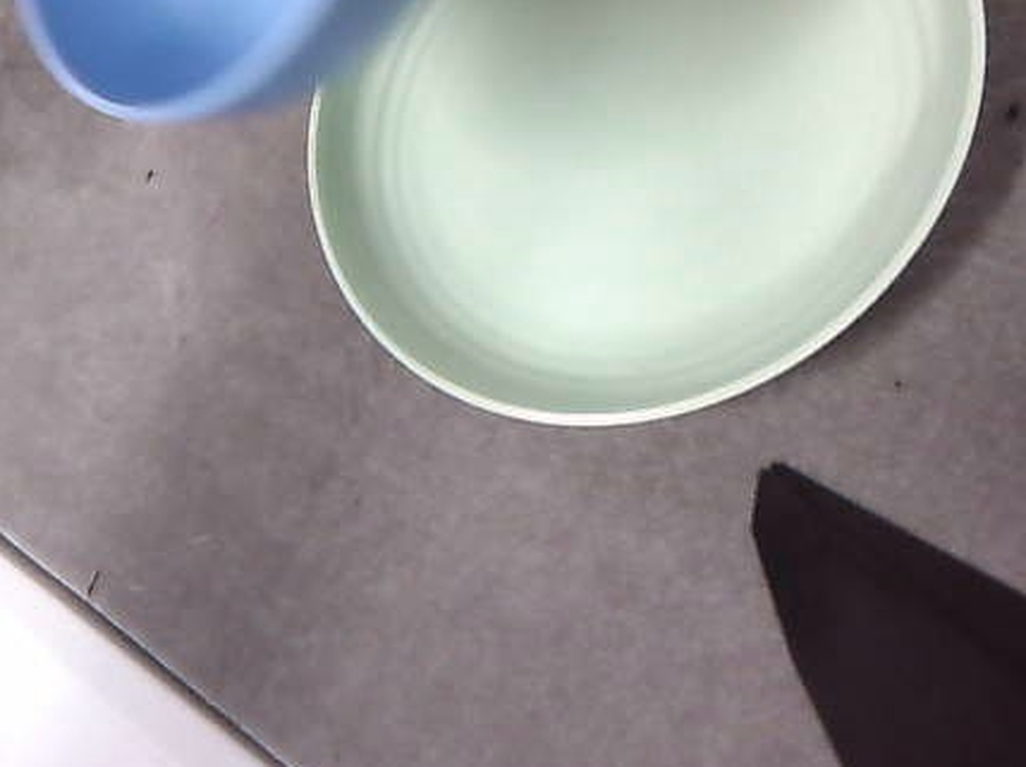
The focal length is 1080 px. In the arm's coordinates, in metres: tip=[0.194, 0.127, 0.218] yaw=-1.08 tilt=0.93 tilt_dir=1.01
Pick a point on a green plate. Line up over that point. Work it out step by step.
Green plate: at (661, 127)
Spot straight below the gripper: (787, 617)
Offset right in the picture ≈ -0.013 m
Offset up in the picture ≈ 0.139 m
Picture right, in the arm's axes = (cos(yaw), sin(yaw)) = (cos(-1.08), sin(-1.08)) = (0.471, -0.882)
Picture up, in the arm's axes = (-sin(yaw), cos(yaw)) = (0.882, 0.471)
Move = offset right · picture right + offset up · picture up = -0.013 · (0.471, -0.882) + 0.139 · (0.882, 0.471) = (0.116, 0.077) m
Target = tip + move = (0.194, 0.127) + (0.116, 0.077) = (0.310, 0.204) m
Distance to move = √(0.116² + 0.077²) = 0.139 m
Lined up before moving (within 0.02 m)? 0.139 ≥ 0.02, so no
